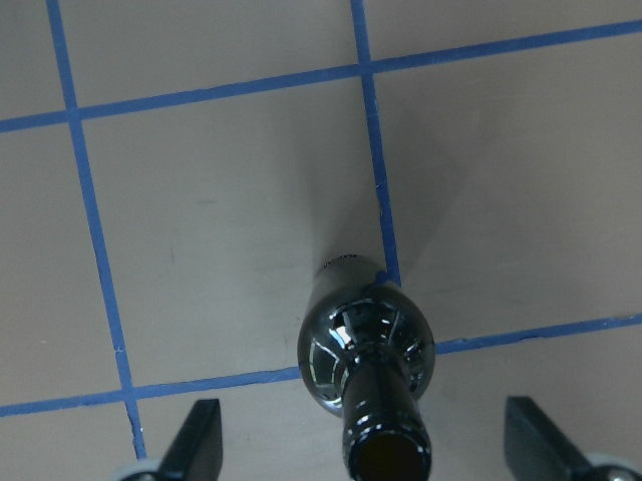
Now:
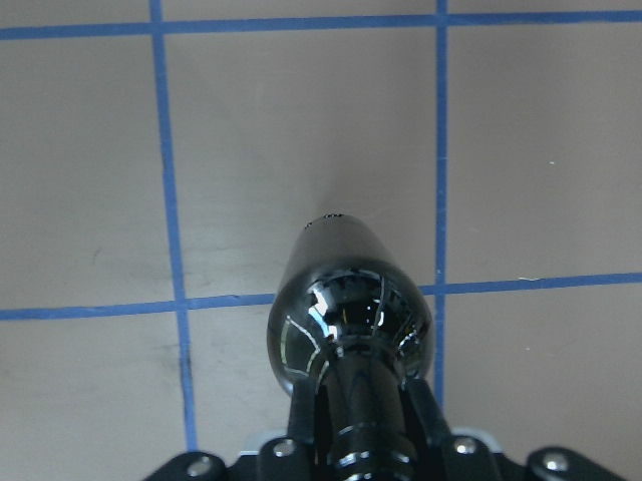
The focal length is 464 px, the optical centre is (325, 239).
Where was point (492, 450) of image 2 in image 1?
on the gripper
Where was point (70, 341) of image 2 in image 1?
[293, 405]
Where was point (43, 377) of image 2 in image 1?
[267, 447]
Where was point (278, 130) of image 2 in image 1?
[498, 158]
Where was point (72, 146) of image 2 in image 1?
[287, 201]
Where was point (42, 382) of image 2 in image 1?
[266, 452]
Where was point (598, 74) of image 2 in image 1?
out of view
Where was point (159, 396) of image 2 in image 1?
hidden
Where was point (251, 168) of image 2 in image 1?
[472, 202]
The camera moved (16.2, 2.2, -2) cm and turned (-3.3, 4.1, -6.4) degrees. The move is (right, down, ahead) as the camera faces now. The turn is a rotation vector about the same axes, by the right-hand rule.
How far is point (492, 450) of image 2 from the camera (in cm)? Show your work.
Same point in image 1: it moves with the camera, so can't triangulate
Estimated depth ≈ 11.5 cm
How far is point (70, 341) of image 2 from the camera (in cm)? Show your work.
Same point in image 1: (293, 405)
Lens distortion: small
With the camera's turn undone = (293, 405) rotated by (3.3, -4.1, 6.4) degrees = (244, 370)
Parallax in x = 244 - 70 = 174 px
Pixels from centre = 244 - 325 = -81 px
Depth = (focal length · move right - pixels from centre · move ahead) / parallax = (464 · 16.2 - (-81) · (-2)) / 174 = (7516.8 - 162) / 174 = 7354.8 / 174 = 42.3 cm
